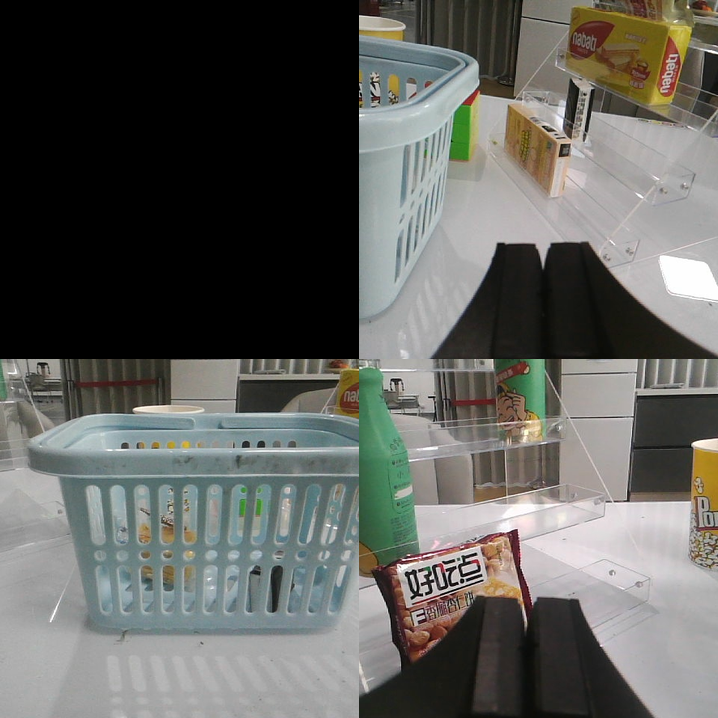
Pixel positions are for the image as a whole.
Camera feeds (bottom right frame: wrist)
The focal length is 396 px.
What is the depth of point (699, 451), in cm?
55.0
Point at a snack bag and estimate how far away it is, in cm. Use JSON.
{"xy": [452, 595], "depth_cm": 35.3}
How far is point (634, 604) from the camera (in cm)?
50.7
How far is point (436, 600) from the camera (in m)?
0.34
